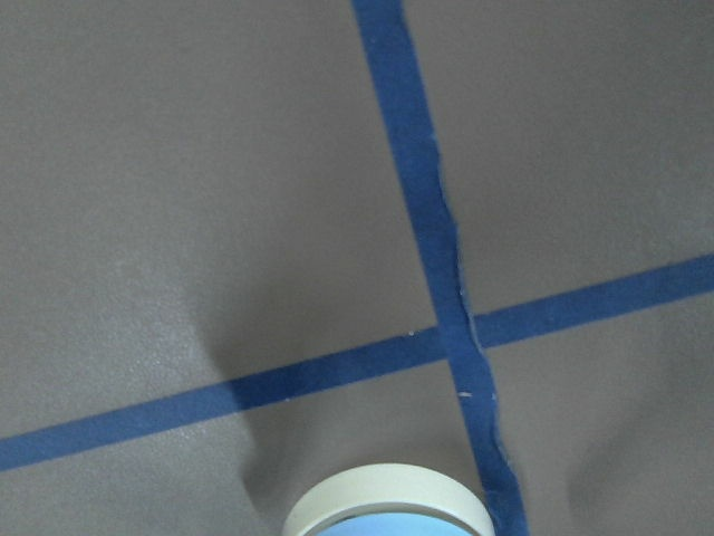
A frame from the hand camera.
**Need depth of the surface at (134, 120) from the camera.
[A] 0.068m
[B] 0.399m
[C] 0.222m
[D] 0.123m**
[D] 0.123m

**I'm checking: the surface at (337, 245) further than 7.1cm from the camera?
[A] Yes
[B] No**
[A] Yes

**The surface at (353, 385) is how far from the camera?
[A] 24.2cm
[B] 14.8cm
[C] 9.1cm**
[B] 14.8cm

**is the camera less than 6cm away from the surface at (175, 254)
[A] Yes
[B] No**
[B] No

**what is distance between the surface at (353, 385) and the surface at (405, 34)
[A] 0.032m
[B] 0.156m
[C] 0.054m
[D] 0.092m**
[D] 0.092m

